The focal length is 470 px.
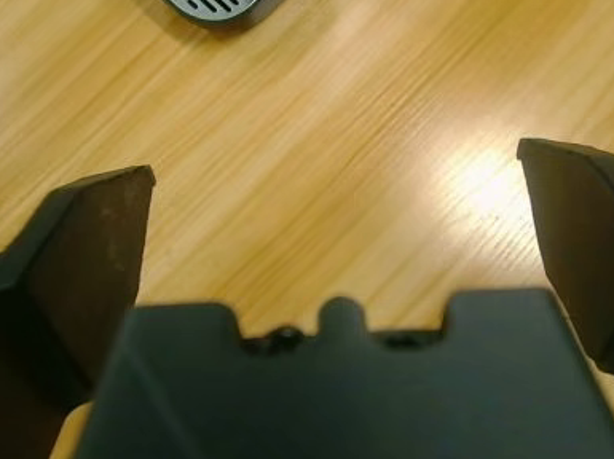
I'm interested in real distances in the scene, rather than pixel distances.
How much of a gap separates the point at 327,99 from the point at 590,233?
0.727 ft

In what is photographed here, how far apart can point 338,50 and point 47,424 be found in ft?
0.857

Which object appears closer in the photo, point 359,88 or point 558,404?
point 558,404

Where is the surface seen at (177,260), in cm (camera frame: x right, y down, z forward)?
(-7.6, 1.8, 28.8)

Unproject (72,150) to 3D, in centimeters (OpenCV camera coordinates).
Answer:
(-14.3, -4.9, 29.7)

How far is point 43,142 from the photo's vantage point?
29.8 centimetres

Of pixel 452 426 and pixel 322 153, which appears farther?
pixel 322 153

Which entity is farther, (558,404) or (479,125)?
(479,125)

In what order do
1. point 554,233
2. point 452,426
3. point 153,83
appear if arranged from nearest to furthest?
point 452,426
point 554,233
point 153,83

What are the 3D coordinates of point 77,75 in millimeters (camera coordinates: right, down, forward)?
(-143, -96, 300)

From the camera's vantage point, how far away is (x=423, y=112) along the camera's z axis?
0.944ft

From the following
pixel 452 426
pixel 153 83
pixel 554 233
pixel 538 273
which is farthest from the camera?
pixel 153 83

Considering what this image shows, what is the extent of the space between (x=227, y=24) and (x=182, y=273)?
149 millimetres

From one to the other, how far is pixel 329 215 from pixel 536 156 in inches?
7.05

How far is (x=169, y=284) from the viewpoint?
0.944 ft

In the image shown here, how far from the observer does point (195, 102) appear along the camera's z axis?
0.969ft

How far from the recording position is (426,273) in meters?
0.281

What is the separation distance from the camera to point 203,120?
0.294 meters

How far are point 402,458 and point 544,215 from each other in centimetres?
8.5

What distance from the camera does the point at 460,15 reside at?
0.291 m

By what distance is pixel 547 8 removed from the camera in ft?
0.948

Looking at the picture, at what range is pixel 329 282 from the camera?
0.928 feet
